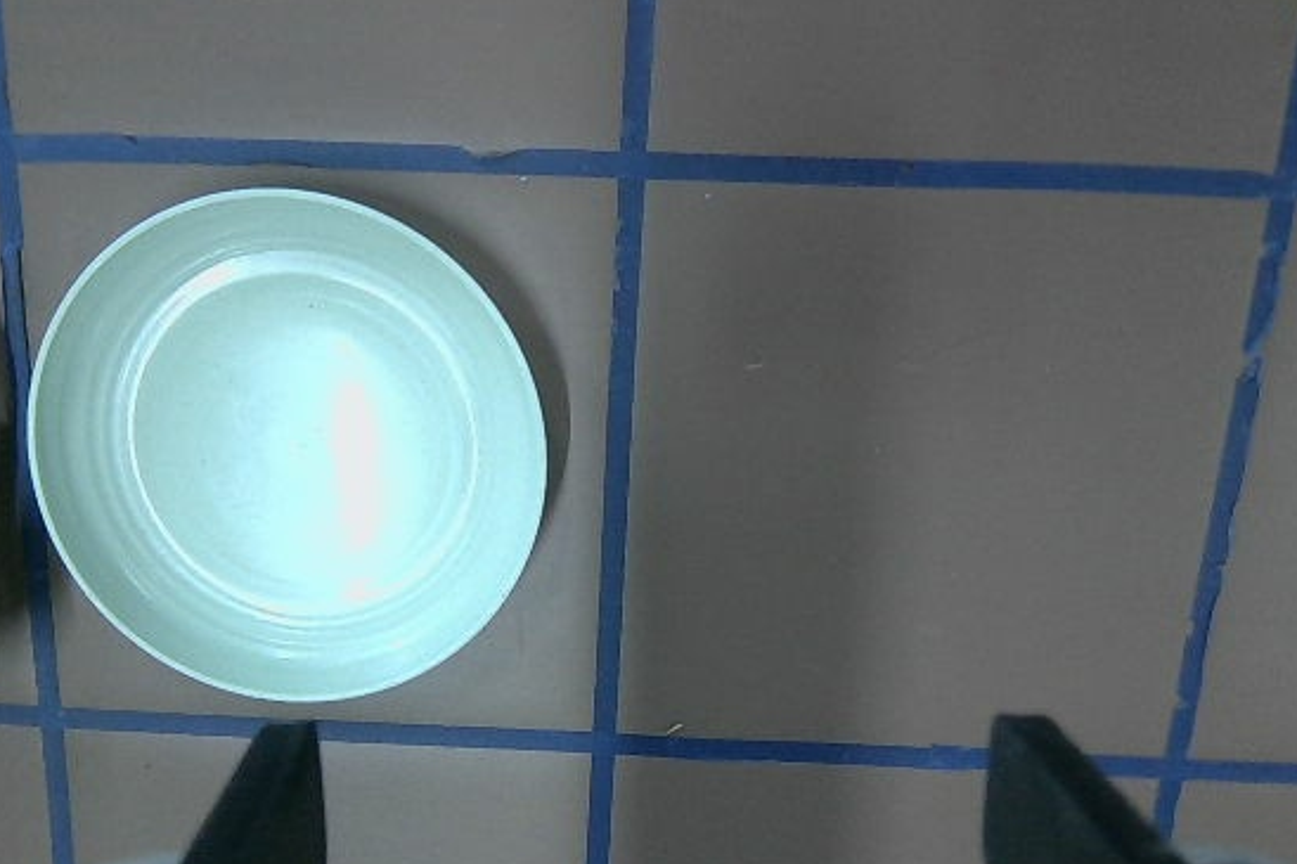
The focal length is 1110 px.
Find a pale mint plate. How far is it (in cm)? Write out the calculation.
Position in the image: (289, 441)
Opposite edges: (29, 445), (547, 445)
Size in the image = 547 - 29 = 518 px
Physical size ~ 19.5 cm
Distance from the camera = focal length * physical size / size in the image = 1110 * 19.5 / 518 = 41.8 cm
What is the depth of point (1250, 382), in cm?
41.9
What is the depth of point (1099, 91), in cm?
39.5
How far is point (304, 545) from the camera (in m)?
0.44
